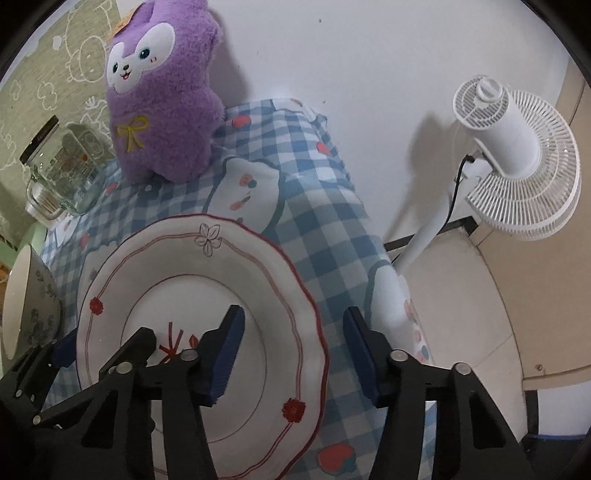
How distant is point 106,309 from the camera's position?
12.1 cm

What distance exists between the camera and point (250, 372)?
0.118 m

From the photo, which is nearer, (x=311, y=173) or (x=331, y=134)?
(x=311, y=173)

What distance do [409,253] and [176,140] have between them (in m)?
0.524

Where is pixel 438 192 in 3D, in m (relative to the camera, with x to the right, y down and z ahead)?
(0.459, -0.194, 0.598)

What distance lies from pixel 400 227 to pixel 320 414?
0.772 m

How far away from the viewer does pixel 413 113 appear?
1.062 feet

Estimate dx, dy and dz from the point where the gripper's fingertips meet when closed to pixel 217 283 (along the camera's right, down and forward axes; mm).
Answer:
(-49, -18, 8)

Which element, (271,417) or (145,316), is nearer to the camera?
(271,417)

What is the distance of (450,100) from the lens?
0.968 ft

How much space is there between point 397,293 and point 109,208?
30.0 cm

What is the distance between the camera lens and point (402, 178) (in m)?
0.499

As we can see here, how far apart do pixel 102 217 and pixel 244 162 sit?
185mm

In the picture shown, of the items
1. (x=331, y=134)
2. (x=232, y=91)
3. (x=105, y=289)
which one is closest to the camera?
(x=105, y=289)

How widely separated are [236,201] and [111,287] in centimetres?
12.0

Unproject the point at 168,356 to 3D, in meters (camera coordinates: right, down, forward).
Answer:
(-0.081, 0.067, 0.121)

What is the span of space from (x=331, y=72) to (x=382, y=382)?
347 millimetres

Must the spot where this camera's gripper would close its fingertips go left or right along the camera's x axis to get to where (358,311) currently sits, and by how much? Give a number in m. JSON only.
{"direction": "right", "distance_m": 0.032}

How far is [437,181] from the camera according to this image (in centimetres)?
54.0

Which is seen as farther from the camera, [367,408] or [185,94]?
[185,94]

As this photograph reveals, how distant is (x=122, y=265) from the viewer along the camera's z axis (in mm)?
130

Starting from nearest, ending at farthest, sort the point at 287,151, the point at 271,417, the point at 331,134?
the point at 271,417, the point at 287,151, the point at 331,134

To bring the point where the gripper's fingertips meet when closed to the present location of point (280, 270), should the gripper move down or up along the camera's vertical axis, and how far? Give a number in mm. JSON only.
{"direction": "up", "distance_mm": 28}

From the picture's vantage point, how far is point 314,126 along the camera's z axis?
0.853ft

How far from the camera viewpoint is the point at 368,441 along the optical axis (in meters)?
0.093

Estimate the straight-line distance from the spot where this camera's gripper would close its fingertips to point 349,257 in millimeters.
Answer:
48

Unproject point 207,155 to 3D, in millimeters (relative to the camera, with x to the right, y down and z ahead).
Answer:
(-82, -94, 192)
